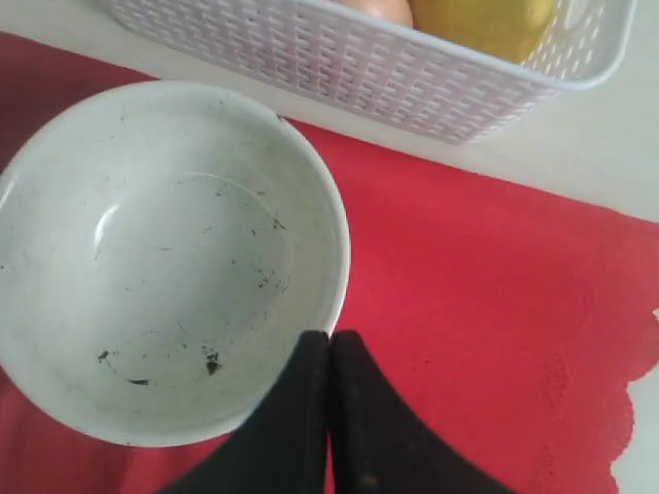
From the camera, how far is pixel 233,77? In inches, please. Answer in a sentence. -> The depth of pixel 233,77 is 9.7 inches.
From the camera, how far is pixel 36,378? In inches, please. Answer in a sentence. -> The depth of pixel 36,378 is 6.8 inches.
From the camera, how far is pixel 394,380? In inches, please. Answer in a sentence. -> The depth of pixel 394,380 is 8.8 inches.
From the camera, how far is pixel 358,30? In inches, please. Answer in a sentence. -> The depth of pixel 358,30 is 6.5 inches.
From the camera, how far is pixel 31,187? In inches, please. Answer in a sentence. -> The depth of pixel 31,187 is 7.2 inches.
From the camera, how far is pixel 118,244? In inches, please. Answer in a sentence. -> The depth of pixel 118,244 is 8.7 inches.
